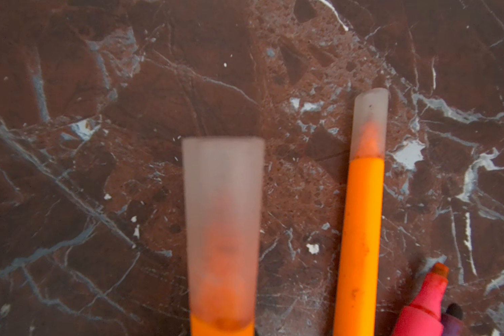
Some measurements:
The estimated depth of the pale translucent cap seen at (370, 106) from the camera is 11.5 cm.
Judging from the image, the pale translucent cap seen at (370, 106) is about 3.4 cm long.
